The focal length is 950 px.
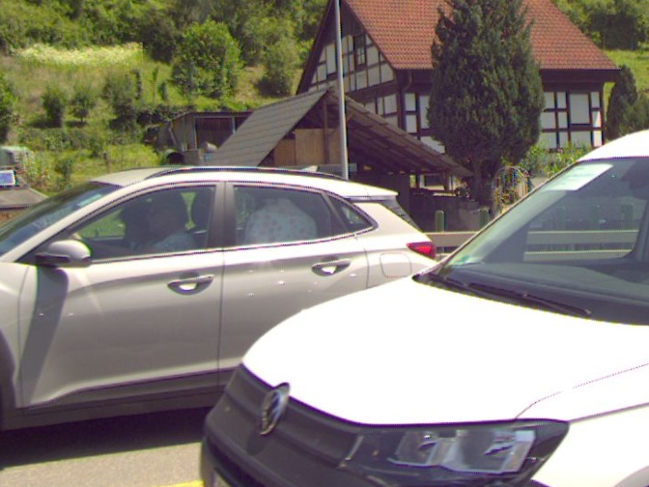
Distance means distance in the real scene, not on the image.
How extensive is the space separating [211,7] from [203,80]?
7.09 meters

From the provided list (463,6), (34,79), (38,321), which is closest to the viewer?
(38,321)

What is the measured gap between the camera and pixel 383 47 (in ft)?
114

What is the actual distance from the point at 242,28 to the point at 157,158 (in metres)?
18.9

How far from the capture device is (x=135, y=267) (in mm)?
5447

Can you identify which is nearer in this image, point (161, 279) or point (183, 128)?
point (161, 279)

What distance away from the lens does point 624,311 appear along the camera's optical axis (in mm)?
3458

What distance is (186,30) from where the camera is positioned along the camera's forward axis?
45.4 m

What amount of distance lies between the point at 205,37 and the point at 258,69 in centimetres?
525

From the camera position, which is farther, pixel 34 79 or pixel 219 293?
pixel 34 79

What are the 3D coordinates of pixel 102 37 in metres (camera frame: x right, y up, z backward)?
(-11.16, 10.14, -49.24)

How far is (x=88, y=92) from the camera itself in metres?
37.6

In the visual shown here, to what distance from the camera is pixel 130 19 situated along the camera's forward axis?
49980 mm

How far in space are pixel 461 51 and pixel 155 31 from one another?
87.5 ft

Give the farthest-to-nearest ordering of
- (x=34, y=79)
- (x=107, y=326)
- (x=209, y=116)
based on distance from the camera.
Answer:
(x=34, y=79) → (x=209, y=116) → (x=107, y=326)

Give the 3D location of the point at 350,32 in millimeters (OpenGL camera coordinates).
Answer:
(1082, 8193, -37990)

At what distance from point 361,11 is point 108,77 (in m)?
11.4

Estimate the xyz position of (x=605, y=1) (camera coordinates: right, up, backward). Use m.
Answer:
(20.50, 16.93, -66.91)

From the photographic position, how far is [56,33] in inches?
1869

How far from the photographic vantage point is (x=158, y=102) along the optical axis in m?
38.6

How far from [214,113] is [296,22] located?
79.6ft

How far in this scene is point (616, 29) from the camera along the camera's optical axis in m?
67.7
